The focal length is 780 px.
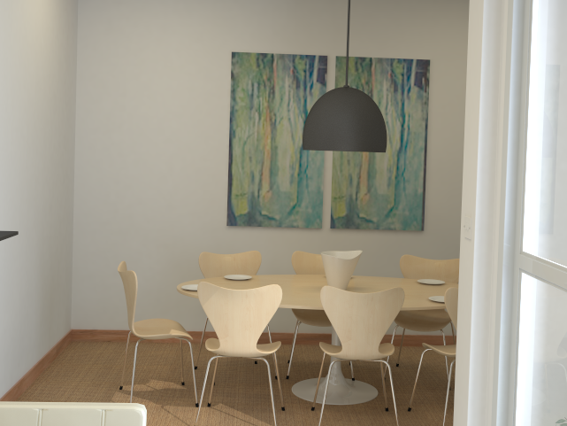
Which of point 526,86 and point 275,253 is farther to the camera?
point 275,253

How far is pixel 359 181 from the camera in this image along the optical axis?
6837mm

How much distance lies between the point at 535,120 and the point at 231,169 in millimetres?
3731

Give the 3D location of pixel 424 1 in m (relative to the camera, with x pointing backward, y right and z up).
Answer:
(-6.75, 1.23, 1.85)

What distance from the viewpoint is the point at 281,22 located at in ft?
22.1

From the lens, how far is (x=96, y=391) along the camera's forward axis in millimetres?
5497

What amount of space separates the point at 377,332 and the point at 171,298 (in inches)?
103

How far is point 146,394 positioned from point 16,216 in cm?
149

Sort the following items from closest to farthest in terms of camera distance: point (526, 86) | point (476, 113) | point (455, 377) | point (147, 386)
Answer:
1. point (526, 86)
2. point (476, 113)
3. point (455, 377)
4. point (147, 386)

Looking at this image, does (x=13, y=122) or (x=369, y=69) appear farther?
(x=369, y=69)

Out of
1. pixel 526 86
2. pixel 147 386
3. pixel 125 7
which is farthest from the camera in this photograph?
pixel 125 7

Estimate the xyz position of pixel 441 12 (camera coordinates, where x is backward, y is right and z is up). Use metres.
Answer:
(-6.76, 1.39, 1.75)

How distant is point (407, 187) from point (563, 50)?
3.78 meters

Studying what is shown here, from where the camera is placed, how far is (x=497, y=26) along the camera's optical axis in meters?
3.68

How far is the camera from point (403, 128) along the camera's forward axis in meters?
6.81

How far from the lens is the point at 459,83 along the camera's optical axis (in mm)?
6820

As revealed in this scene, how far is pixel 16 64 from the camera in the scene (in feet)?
16.5

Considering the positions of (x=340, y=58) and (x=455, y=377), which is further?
(x=340, y=58)

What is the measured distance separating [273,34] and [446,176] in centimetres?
196

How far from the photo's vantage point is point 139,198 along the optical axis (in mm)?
6800

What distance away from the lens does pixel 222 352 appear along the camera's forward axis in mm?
4792

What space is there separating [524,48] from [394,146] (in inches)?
131

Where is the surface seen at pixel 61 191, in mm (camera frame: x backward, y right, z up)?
(-6334, -1780, 173)
